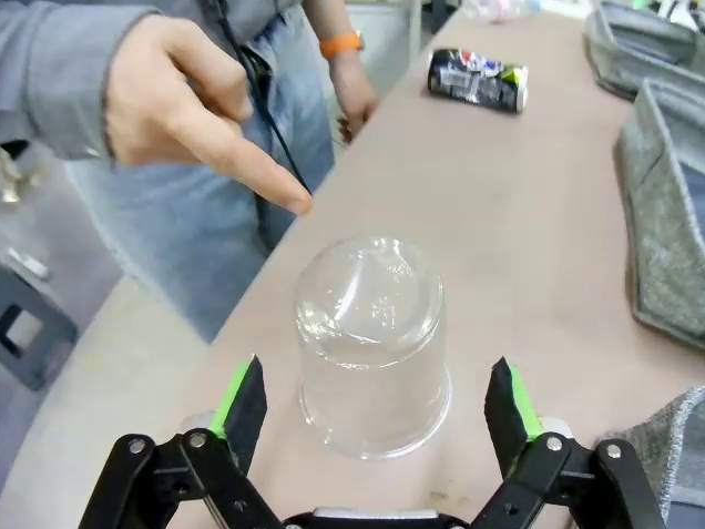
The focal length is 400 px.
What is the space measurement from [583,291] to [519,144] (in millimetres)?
173

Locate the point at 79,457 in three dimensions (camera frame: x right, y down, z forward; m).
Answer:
(-0.888, 0.620, 0.982)

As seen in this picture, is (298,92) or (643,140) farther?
(298,92)

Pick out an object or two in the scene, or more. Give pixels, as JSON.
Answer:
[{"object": "clear plastic cup", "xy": [371, 342]}]

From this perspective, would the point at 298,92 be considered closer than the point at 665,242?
No

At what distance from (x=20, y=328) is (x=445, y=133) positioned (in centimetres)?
151.2

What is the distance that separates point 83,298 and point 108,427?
0.504 m

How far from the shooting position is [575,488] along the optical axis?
82 mm

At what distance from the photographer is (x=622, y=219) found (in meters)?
0.298

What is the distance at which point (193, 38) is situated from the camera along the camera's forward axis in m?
0.192

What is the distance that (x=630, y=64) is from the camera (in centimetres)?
38.6

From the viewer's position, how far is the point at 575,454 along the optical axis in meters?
0.087

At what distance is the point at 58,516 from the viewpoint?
85.3 cm

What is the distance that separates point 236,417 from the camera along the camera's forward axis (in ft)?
0.352

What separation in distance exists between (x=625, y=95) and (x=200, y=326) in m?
0.687

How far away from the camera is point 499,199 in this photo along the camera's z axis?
0.319 meters

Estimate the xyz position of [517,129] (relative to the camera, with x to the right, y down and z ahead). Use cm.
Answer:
(17.1, -14.2, 38.1)

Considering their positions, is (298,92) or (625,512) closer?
(625,512)
